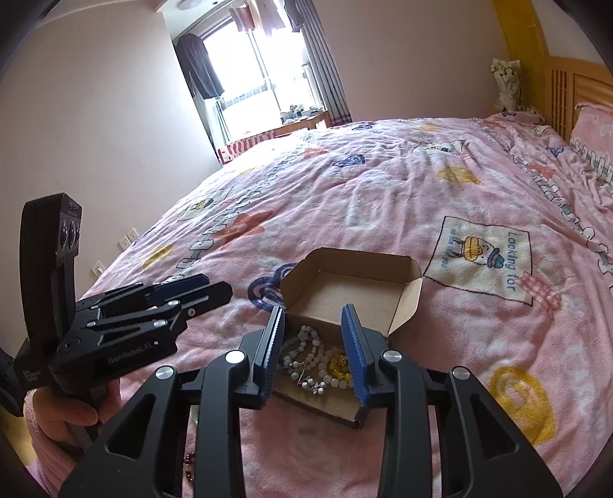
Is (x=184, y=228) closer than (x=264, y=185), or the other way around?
(x=184, y=228)

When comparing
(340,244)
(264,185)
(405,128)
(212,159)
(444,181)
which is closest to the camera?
(340,244)

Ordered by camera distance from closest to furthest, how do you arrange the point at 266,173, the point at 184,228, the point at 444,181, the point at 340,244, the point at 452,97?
1. the point at 340,244
2. the point at 444,181
3. the point at 184,228
4. the point at 266,173
5. the point at 452,97

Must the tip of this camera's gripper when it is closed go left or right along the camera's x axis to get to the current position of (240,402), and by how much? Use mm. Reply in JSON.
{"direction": "left", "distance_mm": 25}

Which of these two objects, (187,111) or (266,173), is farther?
(187,111)

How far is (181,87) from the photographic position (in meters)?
1.56

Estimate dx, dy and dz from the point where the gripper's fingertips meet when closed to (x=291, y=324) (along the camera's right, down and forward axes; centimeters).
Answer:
(-2.5, 6.2, 18.3)

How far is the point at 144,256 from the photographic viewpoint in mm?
638

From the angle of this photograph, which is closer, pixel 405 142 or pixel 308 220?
pixel 308 220

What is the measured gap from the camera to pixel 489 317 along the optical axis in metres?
0.23

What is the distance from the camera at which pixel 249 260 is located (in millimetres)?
462

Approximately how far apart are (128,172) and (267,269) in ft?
5.63

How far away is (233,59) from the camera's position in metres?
2.11

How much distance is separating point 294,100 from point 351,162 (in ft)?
7.18

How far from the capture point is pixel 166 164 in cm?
161.9

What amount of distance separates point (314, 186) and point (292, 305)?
1.441 feet

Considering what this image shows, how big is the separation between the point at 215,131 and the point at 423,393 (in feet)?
10.85

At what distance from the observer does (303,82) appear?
2162mm

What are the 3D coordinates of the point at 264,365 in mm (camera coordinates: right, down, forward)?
(-17, 44, 83)

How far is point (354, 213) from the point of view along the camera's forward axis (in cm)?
49.5

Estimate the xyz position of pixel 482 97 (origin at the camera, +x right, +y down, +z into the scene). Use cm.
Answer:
(128.9, -114.9, 109.8)

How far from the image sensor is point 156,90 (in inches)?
53.31

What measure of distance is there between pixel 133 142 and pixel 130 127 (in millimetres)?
137

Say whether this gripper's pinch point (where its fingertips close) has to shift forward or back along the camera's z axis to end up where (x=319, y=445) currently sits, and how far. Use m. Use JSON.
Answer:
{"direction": "forward", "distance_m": 0.054}

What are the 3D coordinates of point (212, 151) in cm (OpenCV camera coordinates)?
(-95.8, -101.1, 206.2)

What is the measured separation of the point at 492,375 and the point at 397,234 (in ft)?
0.93

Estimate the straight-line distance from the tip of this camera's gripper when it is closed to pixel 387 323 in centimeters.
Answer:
16.4
